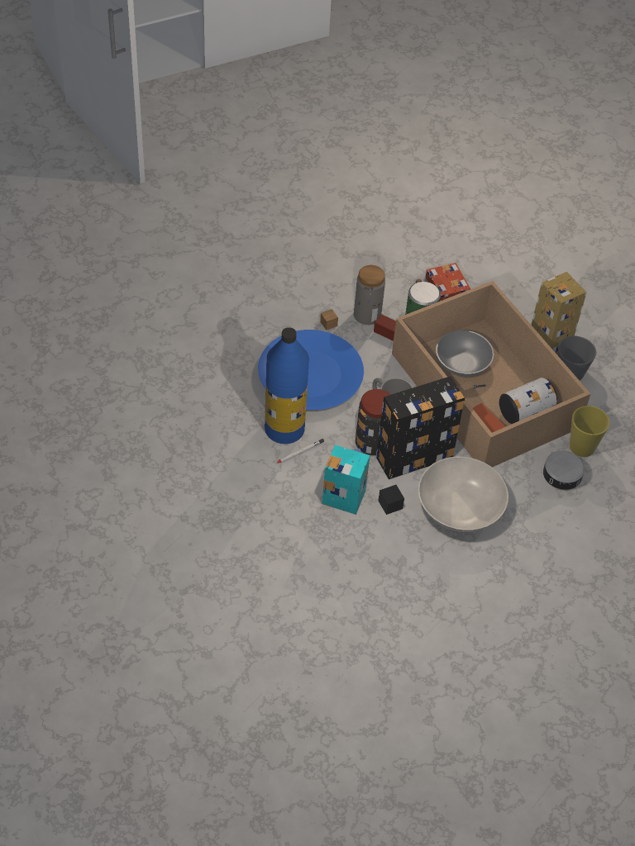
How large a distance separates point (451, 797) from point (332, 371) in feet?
3.40

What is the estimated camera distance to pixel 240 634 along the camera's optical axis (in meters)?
2.74

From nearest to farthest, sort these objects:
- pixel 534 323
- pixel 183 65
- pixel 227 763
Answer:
pixel 227 763 < pixel 534 323 < pixel 183 65

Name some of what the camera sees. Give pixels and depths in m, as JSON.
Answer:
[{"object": "can", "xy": [563, 470], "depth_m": 2.987}, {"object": "box", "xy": [345, 479], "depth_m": 2.852}]

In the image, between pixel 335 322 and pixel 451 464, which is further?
pixel 335 322

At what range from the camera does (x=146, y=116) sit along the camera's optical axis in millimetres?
3703

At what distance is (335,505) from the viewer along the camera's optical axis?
2.93m

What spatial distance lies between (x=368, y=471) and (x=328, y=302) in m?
0.50

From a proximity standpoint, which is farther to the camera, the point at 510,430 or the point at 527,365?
the point at 527,365

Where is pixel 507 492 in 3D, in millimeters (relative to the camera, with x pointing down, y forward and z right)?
(146, 2926, 397)

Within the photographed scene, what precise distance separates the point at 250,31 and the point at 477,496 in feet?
5.16

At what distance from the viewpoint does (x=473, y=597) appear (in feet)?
9.25

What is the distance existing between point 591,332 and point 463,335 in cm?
31.7

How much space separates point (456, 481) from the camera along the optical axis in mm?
2989

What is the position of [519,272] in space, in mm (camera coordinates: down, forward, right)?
(-367, 3404, 492)

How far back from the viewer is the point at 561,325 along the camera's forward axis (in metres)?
3.12

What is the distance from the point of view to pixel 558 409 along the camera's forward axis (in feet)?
9.81

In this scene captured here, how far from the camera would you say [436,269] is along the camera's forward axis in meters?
3.36
